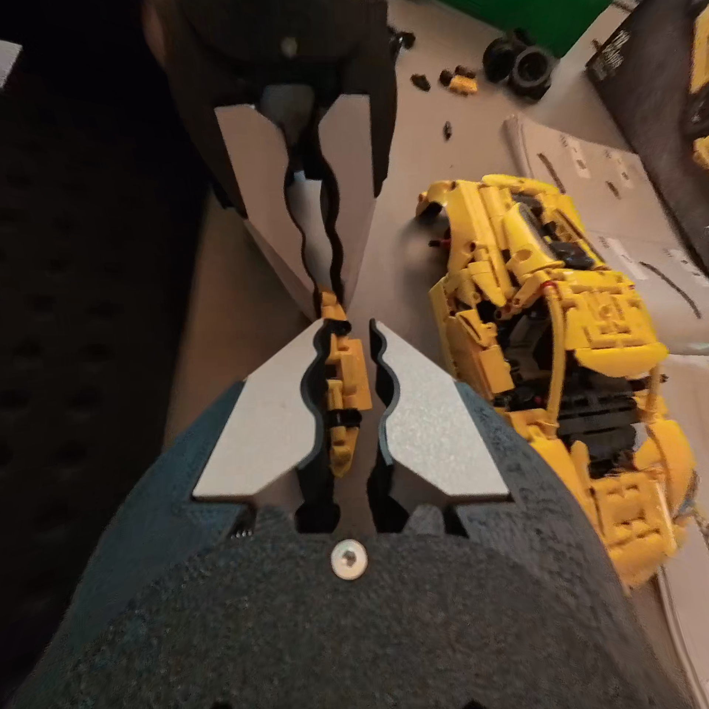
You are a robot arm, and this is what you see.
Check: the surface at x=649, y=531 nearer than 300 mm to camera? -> Yes
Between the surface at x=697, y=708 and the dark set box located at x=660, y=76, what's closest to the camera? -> Should be the surface at x=697, y=708.
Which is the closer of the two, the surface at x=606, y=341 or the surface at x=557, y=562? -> Looks like the surface at x=557, y=562.
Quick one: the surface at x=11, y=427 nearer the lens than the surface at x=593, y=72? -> Yes
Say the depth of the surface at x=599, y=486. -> 155 mm.
